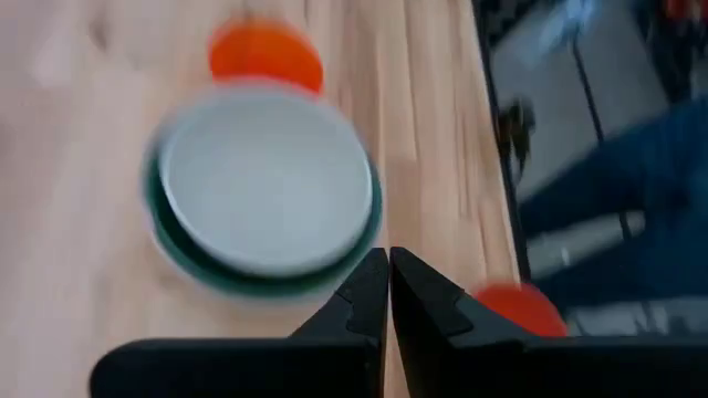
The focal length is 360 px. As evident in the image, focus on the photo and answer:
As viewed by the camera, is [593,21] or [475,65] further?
[593,21]

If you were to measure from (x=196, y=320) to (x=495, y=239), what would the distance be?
356 mm

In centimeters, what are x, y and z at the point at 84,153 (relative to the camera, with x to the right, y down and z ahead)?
(-23.9, -4.3, 31.1)

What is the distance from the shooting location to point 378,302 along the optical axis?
0.227 feet

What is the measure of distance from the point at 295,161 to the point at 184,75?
19.1 cm

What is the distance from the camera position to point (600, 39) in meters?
3.018

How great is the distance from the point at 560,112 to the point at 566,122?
0.269ft

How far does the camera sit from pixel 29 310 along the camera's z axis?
26.1 centimetres

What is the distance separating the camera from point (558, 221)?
93.1 centimetres

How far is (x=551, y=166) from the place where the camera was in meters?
2.201

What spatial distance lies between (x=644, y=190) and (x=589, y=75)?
2.535 m

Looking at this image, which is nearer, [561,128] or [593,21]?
[561,128]

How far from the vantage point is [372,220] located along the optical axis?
0.921 ft

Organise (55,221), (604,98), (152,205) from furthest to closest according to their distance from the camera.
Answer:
(604,98) > (55,221) > (152,205)

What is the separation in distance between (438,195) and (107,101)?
36.7cm

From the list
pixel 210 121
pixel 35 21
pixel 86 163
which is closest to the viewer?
pixel 210 121

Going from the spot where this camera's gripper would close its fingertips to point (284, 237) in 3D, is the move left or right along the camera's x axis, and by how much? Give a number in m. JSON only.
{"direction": "left", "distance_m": 0.059}

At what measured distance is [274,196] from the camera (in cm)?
26.3

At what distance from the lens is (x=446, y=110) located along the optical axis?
512 millimetres

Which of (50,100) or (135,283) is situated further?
(50,100)

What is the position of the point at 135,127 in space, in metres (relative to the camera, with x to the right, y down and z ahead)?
(-0.210, -0.071, 0.336)

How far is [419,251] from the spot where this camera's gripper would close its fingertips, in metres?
0.309

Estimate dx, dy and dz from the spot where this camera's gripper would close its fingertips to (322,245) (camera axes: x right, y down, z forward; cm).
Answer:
(-3.4, 1.1, 13.6)

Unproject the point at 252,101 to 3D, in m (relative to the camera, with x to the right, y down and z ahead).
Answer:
(-0.082, -0.080, 0.281)

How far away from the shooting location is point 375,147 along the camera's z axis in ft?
1.439

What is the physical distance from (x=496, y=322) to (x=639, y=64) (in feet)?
12.834

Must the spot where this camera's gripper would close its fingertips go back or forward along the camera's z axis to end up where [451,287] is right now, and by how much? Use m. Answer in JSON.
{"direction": "back", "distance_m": 0.033}
